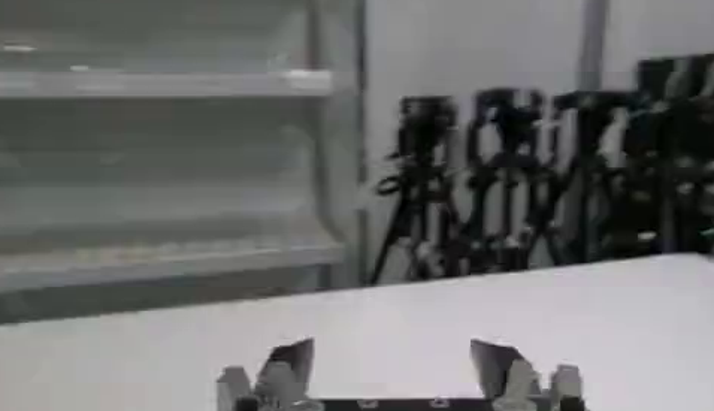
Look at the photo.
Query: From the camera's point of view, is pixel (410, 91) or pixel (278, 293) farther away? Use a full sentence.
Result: Comparing how far pixel (278, 293) and pixel (410, 91) are from the camera, the farther is pixel (410, 91).
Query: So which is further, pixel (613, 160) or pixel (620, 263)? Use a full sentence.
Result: As for pixel (613, 160) and pixel (620, 263), the farther away is pixel (613, 160).
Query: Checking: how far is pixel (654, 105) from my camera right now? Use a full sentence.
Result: Pixel (654, 105) lies at roughly 150 cm from the camera.
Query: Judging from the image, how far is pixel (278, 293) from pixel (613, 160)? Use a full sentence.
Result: The straight-line distance between pixel (278, 293) and pixel (613, 160) is 106 cm.
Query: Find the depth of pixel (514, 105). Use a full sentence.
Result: Pixel (514, 105) is at a depth of 132 cm.
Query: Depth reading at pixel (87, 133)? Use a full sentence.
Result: The distance from the camera to pixel (87, 133) is 126 cm.
